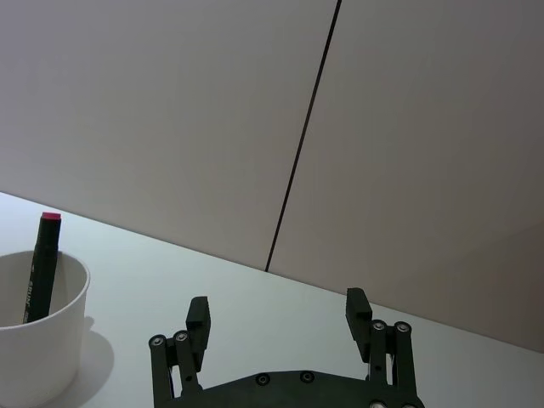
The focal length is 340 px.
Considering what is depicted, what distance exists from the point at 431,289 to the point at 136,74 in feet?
1.89

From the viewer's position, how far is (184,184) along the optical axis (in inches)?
21.65

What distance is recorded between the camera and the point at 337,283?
577 millimetres

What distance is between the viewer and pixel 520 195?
466mm

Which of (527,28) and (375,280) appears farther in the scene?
(375,280)

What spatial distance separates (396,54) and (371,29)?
4.6 centimetres

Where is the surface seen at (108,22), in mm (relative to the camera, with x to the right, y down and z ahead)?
(-232, -255, 464)

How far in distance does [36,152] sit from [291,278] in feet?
1.61

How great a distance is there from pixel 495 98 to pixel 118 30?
515mm

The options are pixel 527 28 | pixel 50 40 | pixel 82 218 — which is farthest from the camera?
pixel 82 218

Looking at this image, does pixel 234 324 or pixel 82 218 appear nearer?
pixel 234 324

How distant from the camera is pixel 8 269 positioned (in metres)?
0.31

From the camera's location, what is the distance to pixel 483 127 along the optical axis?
0.44 m

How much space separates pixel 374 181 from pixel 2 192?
664 millimetres

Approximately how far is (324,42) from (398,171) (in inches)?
8.09

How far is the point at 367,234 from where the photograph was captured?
531 mm

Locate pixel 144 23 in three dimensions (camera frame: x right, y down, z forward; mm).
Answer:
(-179, -249, 457)

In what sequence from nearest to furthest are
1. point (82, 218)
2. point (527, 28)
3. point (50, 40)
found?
point (527, 28) → point (50, 40) → point (82, 218)

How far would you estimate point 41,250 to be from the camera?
1.058 feet

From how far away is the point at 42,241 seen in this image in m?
0.32

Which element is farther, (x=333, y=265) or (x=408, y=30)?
(x=333, y=265)

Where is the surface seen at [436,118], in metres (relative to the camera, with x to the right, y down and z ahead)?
(0.218, -0.115, 0.445)

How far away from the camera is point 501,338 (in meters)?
0.57
